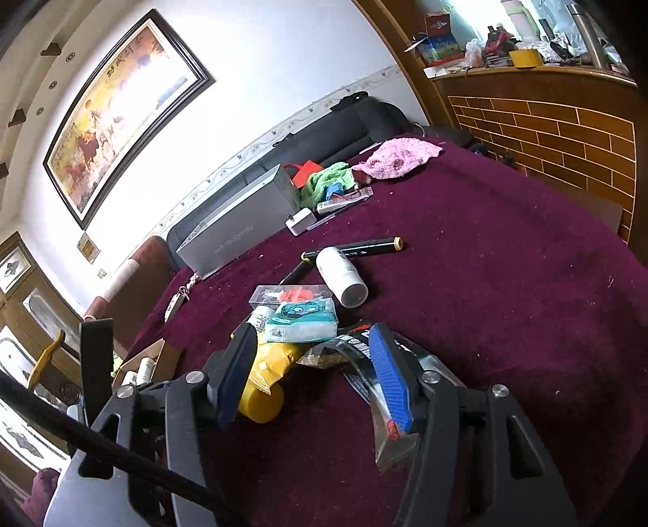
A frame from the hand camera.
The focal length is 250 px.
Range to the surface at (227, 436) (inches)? Estimated at 7.7 in.
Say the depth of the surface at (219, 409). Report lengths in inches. Approximately 2.6 in.
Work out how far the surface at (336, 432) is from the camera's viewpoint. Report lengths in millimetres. Estimated at 153 mm.
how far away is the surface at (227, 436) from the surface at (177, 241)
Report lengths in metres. About 1.734 m apart.
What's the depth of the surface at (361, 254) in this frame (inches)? Looks like 11.6 in.
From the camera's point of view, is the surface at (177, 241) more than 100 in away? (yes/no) No
